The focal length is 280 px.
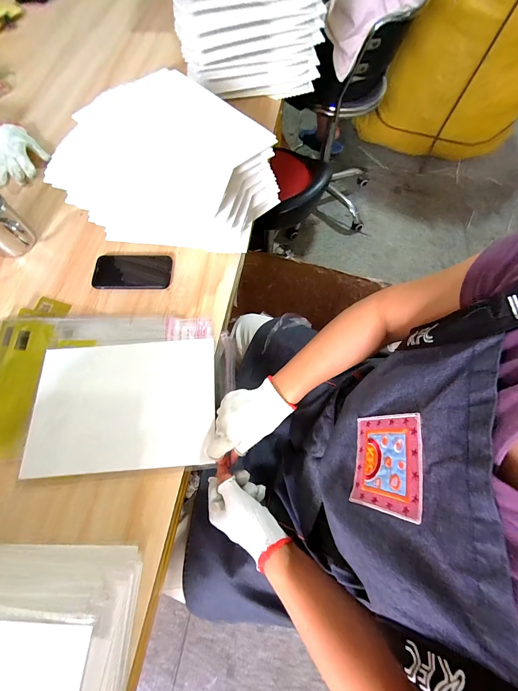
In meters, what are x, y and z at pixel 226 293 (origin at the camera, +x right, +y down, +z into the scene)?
(-0.063, -0.101, 0.546)

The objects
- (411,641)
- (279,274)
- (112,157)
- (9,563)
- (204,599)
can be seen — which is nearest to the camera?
(411,641)

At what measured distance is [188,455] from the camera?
1.442ft

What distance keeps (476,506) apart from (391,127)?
81.70 inches

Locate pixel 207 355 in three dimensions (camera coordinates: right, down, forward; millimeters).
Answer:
(-92, 18, 502)

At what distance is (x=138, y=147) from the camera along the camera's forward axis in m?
0.524

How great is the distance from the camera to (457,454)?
196 mm

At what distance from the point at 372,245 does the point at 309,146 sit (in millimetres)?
660

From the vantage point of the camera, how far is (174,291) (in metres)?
0.547

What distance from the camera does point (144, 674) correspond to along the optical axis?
0.945 meters

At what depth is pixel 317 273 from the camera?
992 mm

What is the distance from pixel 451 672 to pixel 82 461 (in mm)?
451

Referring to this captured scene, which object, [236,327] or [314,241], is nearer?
[236,327]

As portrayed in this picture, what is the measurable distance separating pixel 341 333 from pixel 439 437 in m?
0.200

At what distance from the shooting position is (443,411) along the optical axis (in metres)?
0.217

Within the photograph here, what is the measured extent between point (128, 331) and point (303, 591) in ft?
1.499

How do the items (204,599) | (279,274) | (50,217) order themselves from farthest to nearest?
(279,274), (50,217), (204,599)

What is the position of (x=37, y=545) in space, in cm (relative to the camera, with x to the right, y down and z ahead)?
(-30.1, 27.2, 38.4)

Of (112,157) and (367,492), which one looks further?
(112,157)

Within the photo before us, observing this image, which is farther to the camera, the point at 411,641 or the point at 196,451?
the point at 196,451

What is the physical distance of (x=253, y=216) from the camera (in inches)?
23.90

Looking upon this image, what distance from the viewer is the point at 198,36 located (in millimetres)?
596

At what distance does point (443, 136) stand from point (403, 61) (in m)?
0.546
